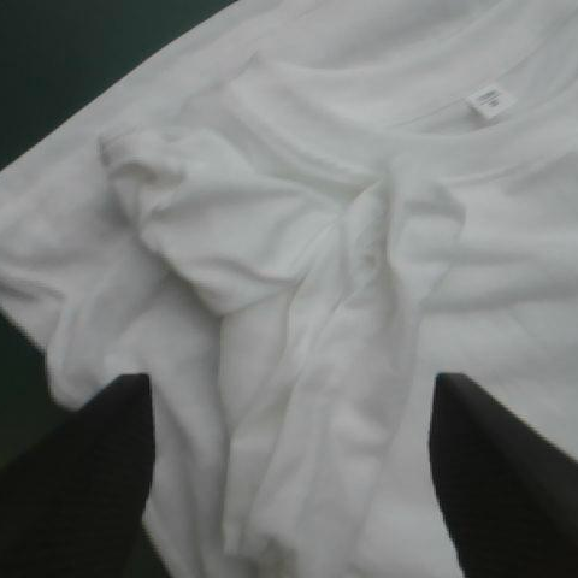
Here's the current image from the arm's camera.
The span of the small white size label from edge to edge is 1.5 centimetres.
